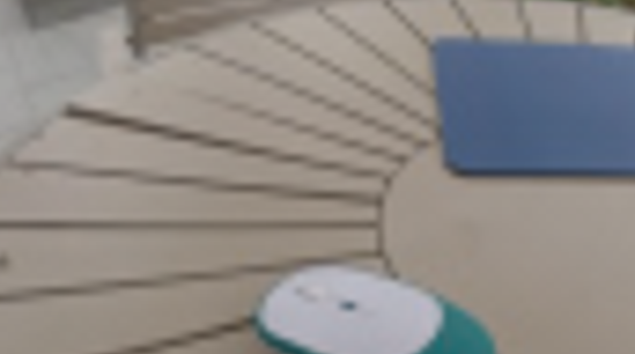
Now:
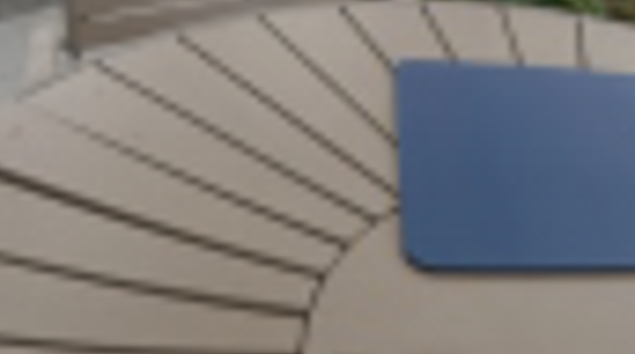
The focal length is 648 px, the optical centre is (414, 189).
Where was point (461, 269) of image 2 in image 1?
[487, 174]
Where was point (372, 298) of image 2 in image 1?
[424, 191]
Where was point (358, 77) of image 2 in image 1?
[402, 50]
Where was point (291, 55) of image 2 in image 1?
[348, 37]
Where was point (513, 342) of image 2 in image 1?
[524, 217]
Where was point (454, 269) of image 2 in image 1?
[484, 172]
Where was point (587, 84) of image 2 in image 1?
[584, 53]
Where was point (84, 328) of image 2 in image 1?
[216, 215]
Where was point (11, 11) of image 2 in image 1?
[50, 19]
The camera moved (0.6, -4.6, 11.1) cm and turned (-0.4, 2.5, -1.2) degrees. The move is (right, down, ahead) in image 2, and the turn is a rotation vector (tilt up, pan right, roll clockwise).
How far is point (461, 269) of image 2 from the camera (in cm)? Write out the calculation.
Match in image 1: (487, 174)
Lens distortion: small
Without the rotation = (487, 174) rotated by (0.4, -2.5, 1.2) degrees = (459, 171)
Disparity in y = 171 - 269 = -98 px
Pixels from centre = 171 - 189 = -18 px
Depth = (focal length · move down - pixels from centre · move ahead) / disparity = (648 · (-4.6) - (-18) · 11.1) / (-98) = (-2980.8 - (-199.8)) / (-98) = -2781 / (-98) = 28.4 cm
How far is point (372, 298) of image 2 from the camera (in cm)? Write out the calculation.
Match in image 1: (424, 191)
Lens distortion: small
Without the rotation = (424, 191) rotated by (0.4, -2.5, 1.2) degrees = (396, 186)
Disparity in y = 186 - 298 = -112 px
Pixels from centre = 186 - 189 = -3 px
Depth = (focal length · move down - pixels from centre · move ahead) / disparity = (648 · (-4.6) - (-3) · 11.1) / (-112) = (-2980.8 - (-33.3)) / (-112) = -2947.5 / (-112) = 26.3 cm
